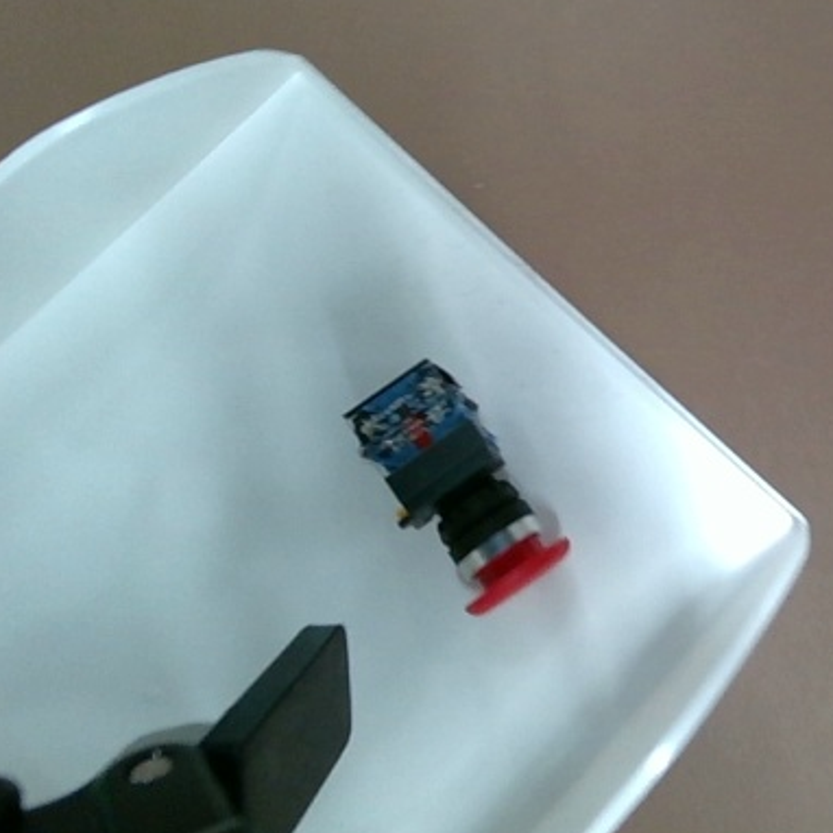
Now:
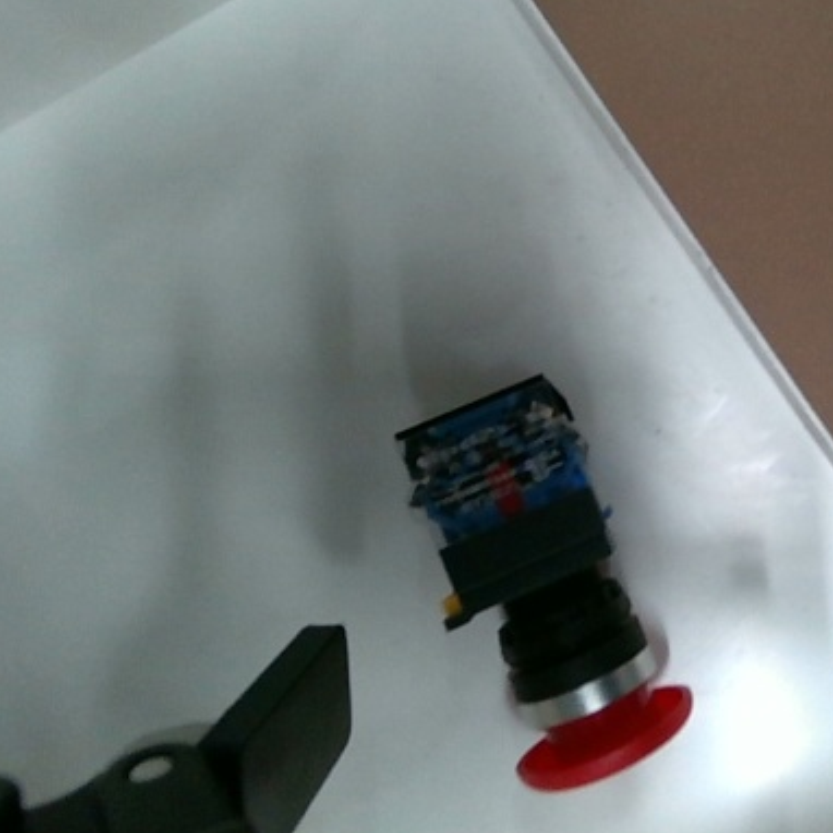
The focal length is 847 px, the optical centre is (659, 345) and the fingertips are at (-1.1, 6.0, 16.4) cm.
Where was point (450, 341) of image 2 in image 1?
[373, 355]
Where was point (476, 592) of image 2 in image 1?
[413, 499]
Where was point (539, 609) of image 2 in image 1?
[455, 500]
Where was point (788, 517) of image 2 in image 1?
[620, 419]
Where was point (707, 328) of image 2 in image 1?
[540, 312]
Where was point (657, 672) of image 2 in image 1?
[547, 530]
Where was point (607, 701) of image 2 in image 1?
[508, 546]
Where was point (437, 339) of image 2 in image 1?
[364, 356]
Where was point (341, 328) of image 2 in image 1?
[297, 363]
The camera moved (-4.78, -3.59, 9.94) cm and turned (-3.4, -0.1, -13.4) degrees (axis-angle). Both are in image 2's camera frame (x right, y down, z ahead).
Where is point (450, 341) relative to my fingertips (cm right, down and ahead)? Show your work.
In image 1: (373, 355)
Lens distortion: small
With the camera's turn undone = (373, 355) rotated by (3.4, 0.1, 13.4) degrees = (385, 239)
Disparity in y = 239 - 341 = -102 px
Pixels from centre = 239 - 345 = -106 px
Depth = (focal length * move down - pixels from centre * move ahead) / disparity = (847 * (-3.59) - (-106) * 9.94) / (-102) = (-3040.73 - (-1053.64)) / (-102) = -1987.09 / (-102) = 19.5 cm
Right of the camera = (x - centre x) * depth / focal length = (450 - 659) * 19.5 / 847 = -4.8 cm
Down from the camera = (y - centre y) * depth / focal length = (341 - 345) * 19.5 / 847 = -0.1 cm
From the fingertips = (right, down, depth) - fingertips = (-4.8, -0.1, 19.5) - (-1.1, 6.0, 16.4) = (-3.7, -6.1, 3.1) cm
Between the fingers? no
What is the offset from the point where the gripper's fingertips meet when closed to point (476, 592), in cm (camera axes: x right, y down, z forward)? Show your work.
In image 1: (413, 499)
Lens distortion: small
With the camera's turn undone = (413, 499) rotated by (3.4, 0.1, 13.4) degrees = (393, 388)
Disparity in y = 388 - 592 = -204 px
Pixels from centre = 388 - 345 = 43 px
Depth = (focal length * move down - pixels from centre * move ahead) / disparity = (847 * (-3.59) - 43 * 9.94) / (-204) = (-3040.73 - 427.42) / (-204) = -3468.15 / (-204) = 17.0 cm
Right of the camera = (x - centre x) * depth / focal length = (476 - 659) * 17.0 / 847 = -3.7 cm
Down from the camera = (y - centre y) * depth / focal length = (592 - 345) * 17.0 / 847 = 5.0 cm
From the fingertips = (right, down, depth) - fingertips = (-3.7, 5.0, 17.0) - (-1.1, 6.0, 16.4) = (-2.6, -1.0, 0.6) cm
Between the fingers? maybe
